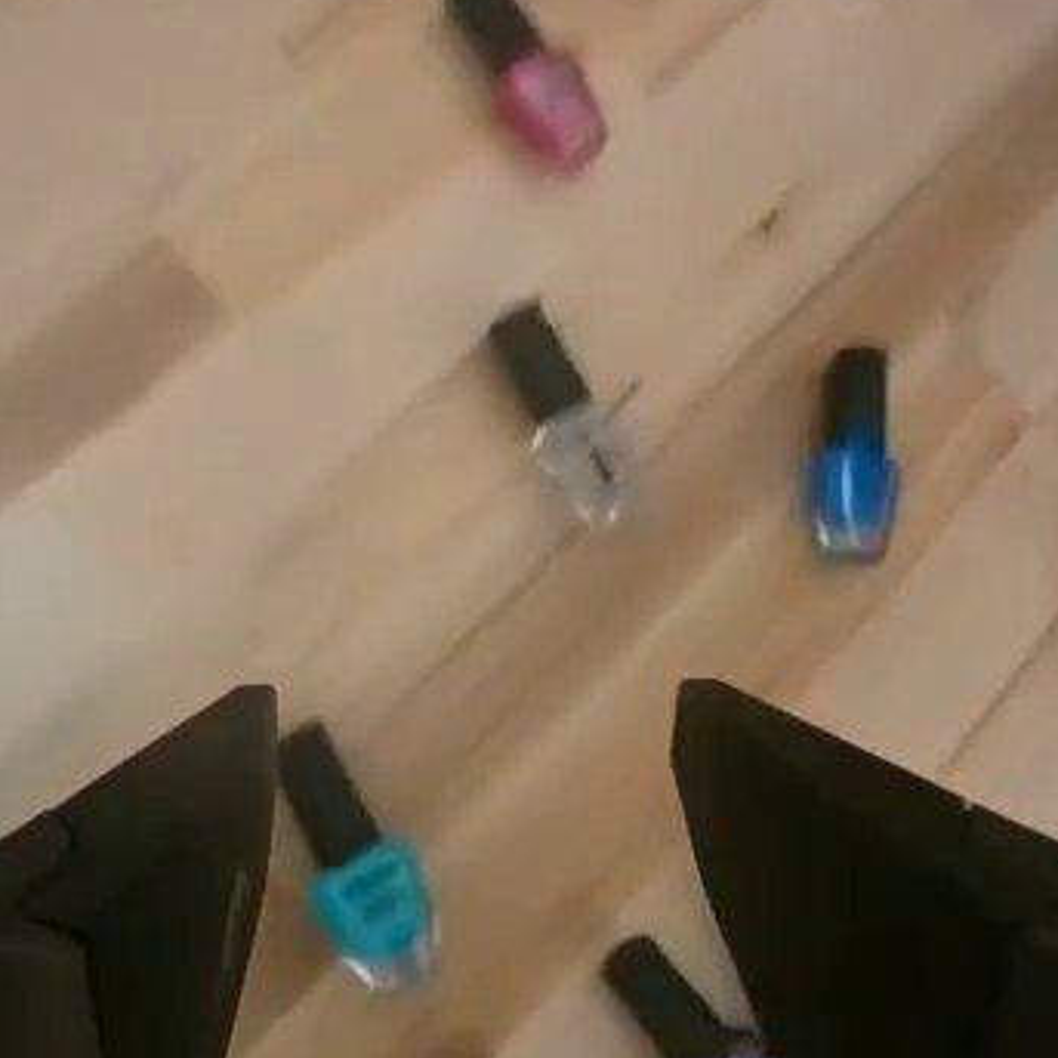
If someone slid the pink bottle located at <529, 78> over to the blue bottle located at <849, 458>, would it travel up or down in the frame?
Down

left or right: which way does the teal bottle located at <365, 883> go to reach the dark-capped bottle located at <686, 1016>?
Right

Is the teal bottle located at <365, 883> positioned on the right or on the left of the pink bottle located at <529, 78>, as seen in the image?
Left

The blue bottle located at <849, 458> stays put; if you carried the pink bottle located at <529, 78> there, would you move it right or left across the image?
Right

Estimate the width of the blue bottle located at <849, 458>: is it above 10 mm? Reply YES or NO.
YES

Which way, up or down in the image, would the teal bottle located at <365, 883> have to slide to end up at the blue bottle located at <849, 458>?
Up

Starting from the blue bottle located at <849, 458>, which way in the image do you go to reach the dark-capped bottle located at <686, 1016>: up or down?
Down

